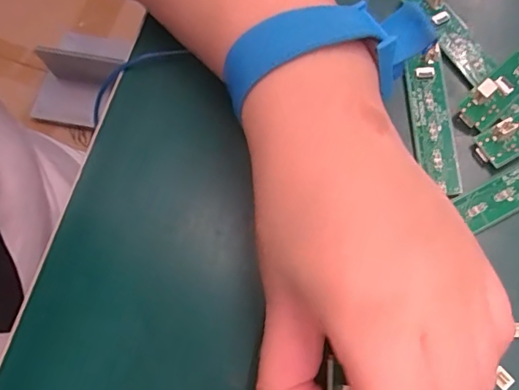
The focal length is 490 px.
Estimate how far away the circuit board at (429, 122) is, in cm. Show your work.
Edge pixels: (425, 53), (449, 198)
Actual span ≈ 6.5 cm
Span in the image = sqrt((449 - 425)^2 + (198 - 53)^2) = 147 px
Distance = focal length * actual span / span in the image = 490 * 6.5 / 147 = 21.7 cm
